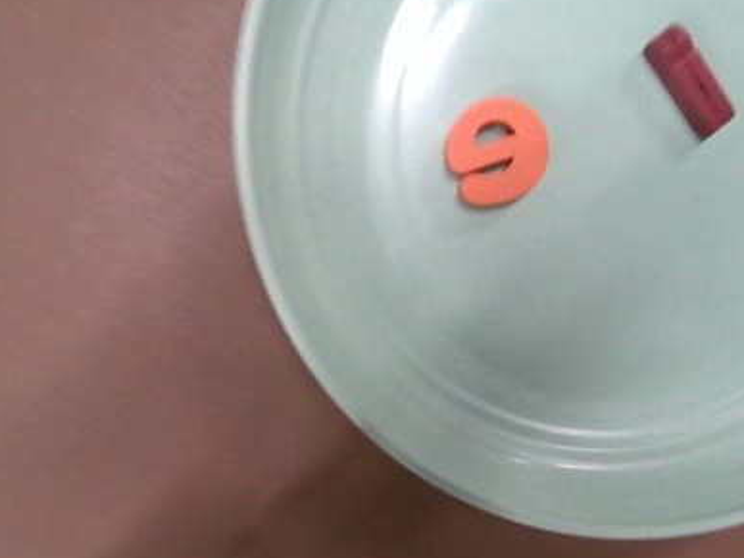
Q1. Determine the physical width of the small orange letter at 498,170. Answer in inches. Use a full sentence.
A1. Side to side, the width of the small orange letter at 498,170 is about 1.0in.

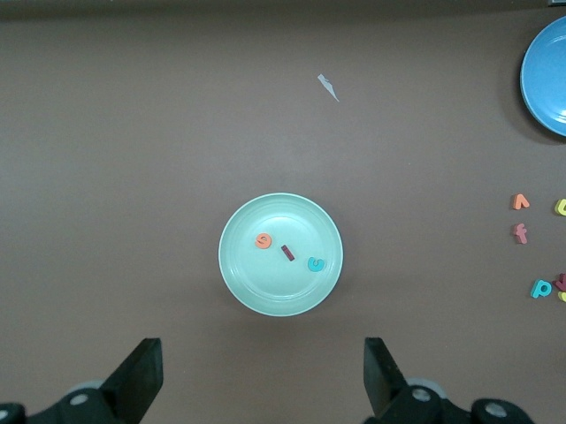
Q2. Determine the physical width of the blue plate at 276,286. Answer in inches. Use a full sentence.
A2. Side to side, the width of the blue plate at 276,286 is about 7.8in.

